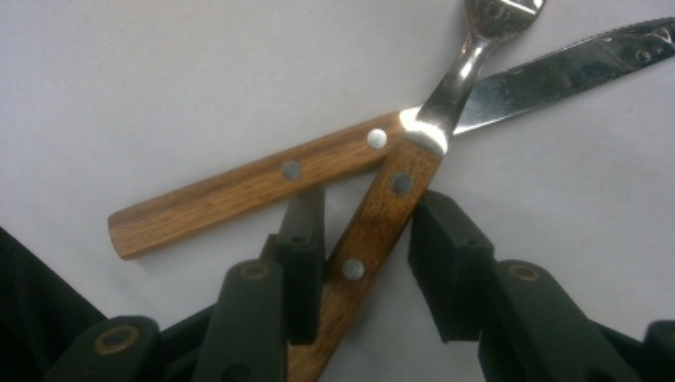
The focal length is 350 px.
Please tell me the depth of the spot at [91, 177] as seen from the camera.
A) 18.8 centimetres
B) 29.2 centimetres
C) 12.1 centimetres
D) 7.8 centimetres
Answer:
C
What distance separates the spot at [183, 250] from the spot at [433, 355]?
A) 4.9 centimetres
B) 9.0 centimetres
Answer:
B
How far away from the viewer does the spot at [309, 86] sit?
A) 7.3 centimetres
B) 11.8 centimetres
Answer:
B
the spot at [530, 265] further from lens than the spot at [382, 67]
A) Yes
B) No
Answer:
B
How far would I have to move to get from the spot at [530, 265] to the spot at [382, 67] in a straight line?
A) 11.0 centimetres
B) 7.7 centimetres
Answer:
B
